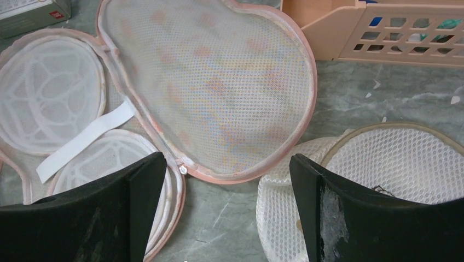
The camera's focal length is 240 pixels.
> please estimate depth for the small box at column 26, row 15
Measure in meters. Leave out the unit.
0.317
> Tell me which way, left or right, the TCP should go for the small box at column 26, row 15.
left
